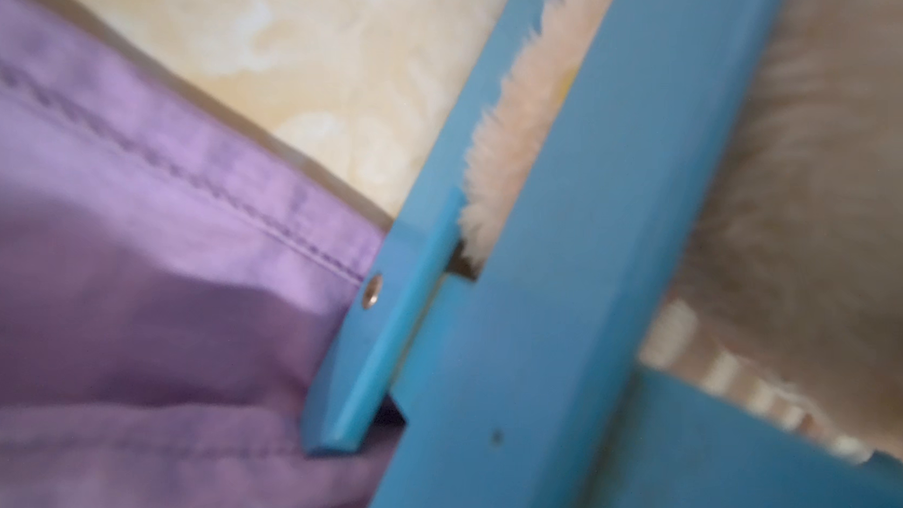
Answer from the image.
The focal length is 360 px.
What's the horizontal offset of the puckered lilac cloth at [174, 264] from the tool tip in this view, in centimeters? 5.4 to the left
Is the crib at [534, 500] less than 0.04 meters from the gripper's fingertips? Nope.
